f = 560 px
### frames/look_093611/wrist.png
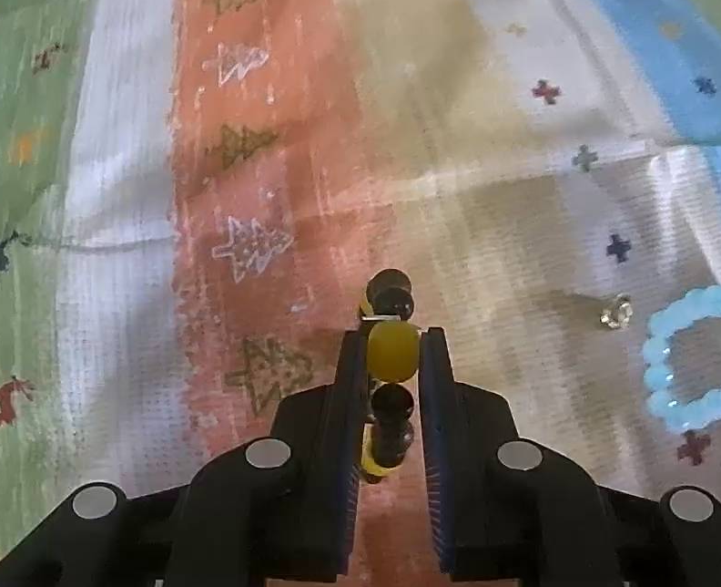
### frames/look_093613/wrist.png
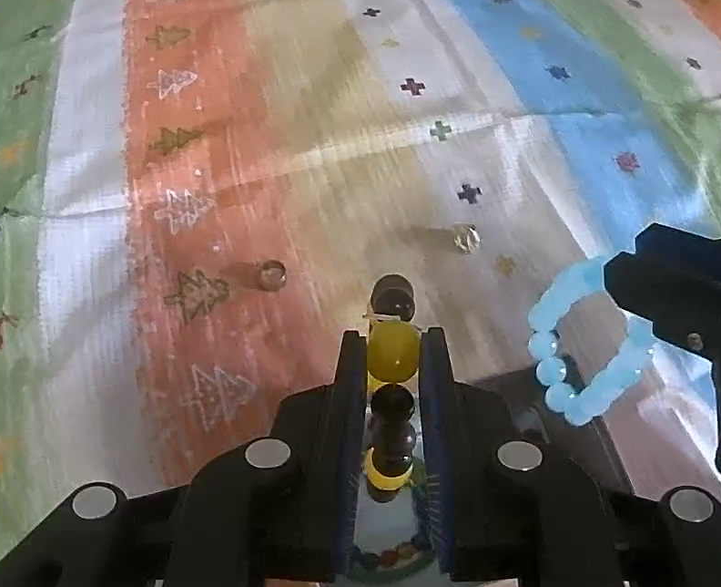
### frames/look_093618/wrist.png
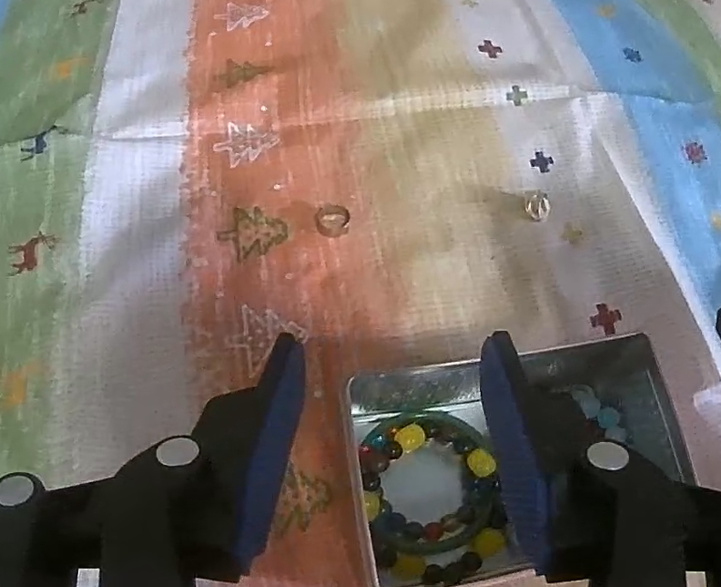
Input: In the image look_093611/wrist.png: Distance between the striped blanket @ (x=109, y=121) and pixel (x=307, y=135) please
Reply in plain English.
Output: Straight-line distance, the striped blanket @ (x=109, y=121) to pixel (x=307, y=135): 12.6 centimetres.
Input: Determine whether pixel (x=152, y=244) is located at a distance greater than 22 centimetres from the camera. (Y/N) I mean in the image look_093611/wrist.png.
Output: Y
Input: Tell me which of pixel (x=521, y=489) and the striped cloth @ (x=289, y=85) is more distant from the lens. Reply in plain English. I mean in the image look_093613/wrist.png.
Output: From the camera's viewpoint, the farther of pixel (x=521, y=489) and the striped cloth @ (x=289, y=85) is the striped cloth @ (x=289, y=85).
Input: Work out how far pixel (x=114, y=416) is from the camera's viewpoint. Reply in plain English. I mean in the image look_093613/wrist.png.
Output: Relative to the camera, pixel (x=114, y=416) sits at a depth of 28.7 centimetres.
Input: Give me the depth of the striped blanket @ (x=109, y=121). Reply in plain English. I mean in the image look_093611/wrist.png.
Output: The striped blanket @ (x=109, y=121) sits 31.0 centimetres from the camera.
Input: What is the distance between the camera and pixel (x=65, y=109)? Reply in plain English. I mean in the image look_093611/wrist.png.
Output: By my estimate, pixel (x=65, y=109) is 31.2 centimetres from the camera.
